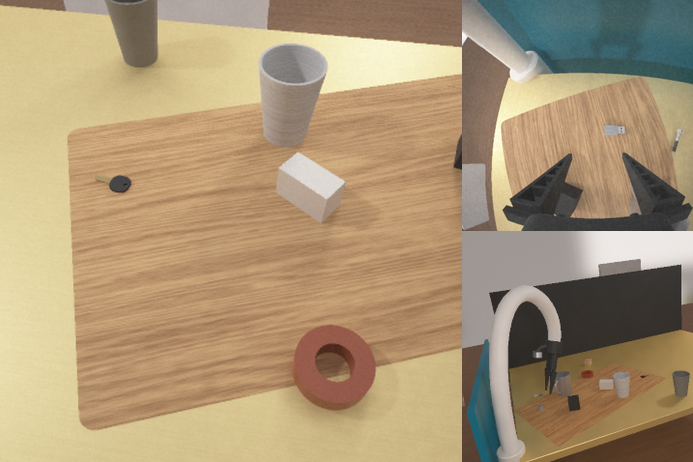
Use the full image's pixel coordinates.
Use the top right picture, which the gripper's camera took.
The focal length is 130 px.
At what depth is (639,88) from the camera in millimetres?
220

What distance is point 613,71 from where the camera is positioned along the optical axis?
1.202 feet

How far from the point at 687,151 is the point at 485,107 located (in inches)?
68.14

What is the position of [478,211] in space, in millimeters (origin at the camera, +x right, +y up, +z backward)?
(-1140, -1026, -859)

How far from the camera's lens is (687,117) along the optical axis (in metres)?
0.182

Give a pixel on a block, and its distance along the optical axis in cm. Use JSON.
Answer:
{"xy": [568, 200], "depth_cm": 16.6}

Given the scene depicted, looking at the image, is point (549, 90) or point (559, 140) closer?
point (559, 140)

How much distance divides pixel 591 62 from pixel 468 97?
2.085 meters

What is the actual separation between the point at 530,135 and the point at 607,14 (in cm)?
28.1

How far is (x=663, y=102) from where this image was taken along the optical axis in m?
0.202

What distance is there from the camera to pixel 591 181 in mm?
206

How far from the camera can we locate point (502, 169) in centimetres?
26.4

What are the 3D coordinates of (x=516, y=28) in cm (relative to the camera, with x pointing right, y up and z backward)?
(-14.8, 19.9, -23.3)

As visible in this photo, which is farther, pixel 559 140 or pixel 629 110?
pixel 559 140

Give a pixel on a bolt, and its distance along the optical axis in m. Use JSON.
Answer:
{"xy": [676, 139], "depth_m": 0.172}

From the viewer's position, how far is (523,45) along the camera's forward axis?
29.4 centimetres

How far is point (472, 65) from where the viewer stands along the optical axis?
173.0 centimetres

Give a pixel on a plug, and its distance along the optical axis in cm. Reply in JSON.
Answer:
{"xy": [613, 130], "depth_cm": 20.8}

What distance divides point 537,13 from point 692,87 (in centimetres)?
34.8
